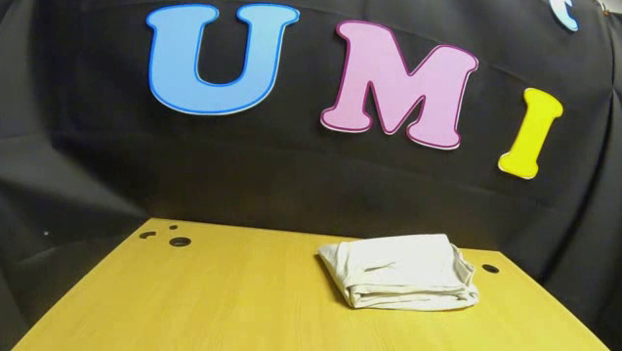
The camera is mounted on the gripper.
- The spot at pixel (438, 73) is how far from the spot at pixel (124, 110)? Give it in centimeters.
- Measured point to point, the spot at pixel (124, 110) and the spot at pixel (438, 73) are 73.1 centimetres apart.
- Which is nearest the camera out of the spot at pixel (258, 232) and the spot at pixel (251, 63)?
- Comparing the spot at pixel (258, 232) and the spot at pixel (251, 63), the smaller distance from the camera belongs to the spot at pixel (251, 63).
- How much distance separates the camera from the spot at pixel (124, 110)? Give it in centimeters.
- The spot at pixel (124, 110) has a depth from the camera of 63.9 centimetres.
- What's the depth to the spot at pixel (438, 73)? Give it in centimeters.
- From the viewpoint of this photo, the spot at pixel (438, 73) is 66.2 centimetres away.
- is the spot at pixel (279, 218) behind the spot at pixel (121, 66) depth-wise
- Yes
